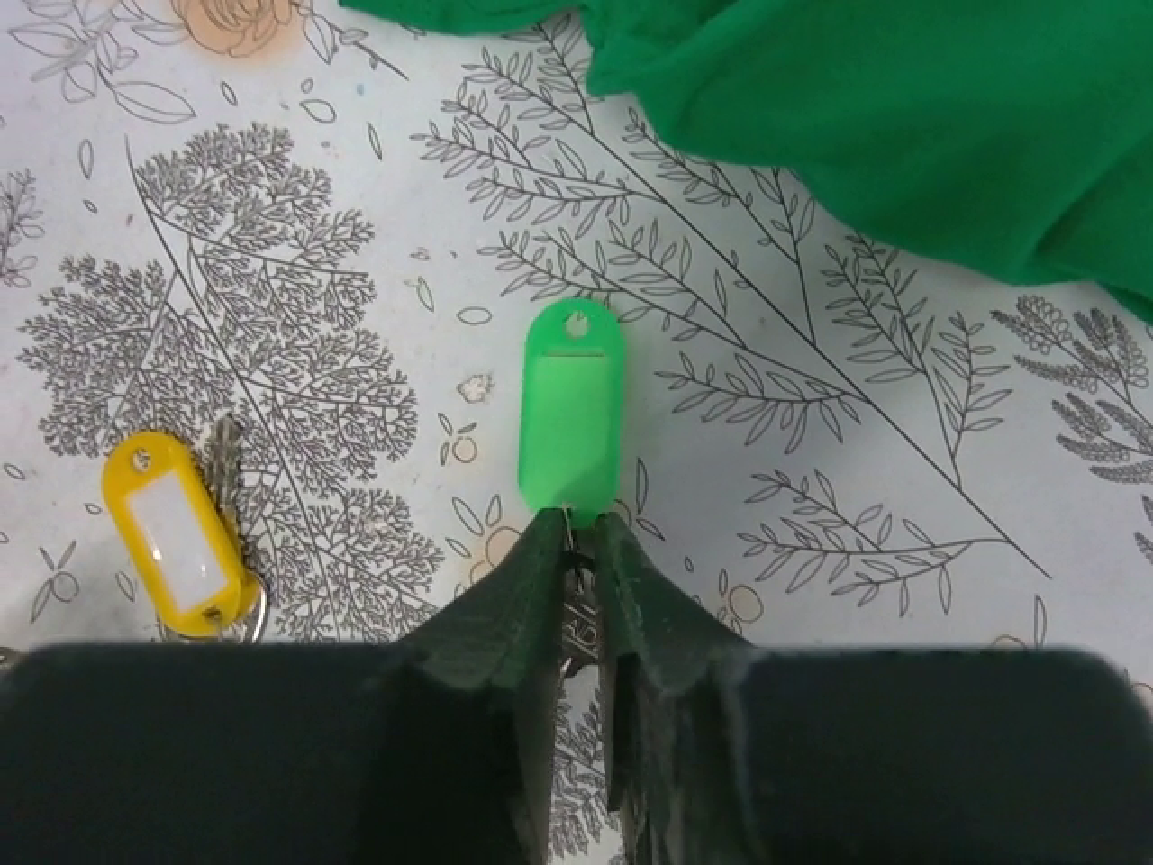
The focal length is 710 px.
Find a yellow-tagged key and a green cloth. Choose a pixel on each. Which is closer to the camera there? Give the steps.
Yellow-tagged key: pixel (186, 557), depth ≈ 15.3 cm
Green cloth: pixel (975, 134), depth ≈ 9.8 cm
Comparison: 9.8 < 15.3
Closer: green cloth
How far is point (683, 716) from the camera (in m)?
0.04
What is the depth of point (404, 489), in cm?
15.5
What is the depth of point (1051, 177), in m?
0.10
